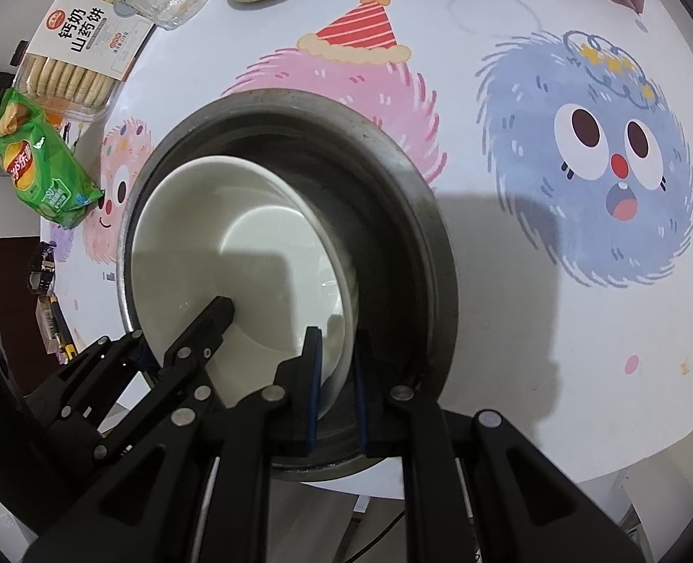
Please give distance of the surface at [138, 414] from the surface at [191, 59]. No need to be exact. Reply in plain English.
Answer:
About 261 millimeters, straight-line.
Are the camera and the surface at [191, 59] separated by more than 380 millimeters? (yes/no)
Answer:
no
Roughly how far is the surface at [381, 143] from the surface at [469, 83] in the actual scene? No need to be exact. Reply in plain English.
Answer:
It's about 88 millimeters.
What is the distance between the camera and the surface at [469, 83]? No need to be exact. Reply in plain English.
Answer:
I'd say 119 millimeters.
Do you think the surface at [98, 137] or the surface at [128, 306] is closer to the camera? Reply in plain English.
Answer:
The surface at [128, 306] is closer to the camera.
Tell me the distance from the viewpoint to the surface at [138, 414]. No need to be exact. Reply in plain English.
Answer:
Somewhere near 72 millimeters.
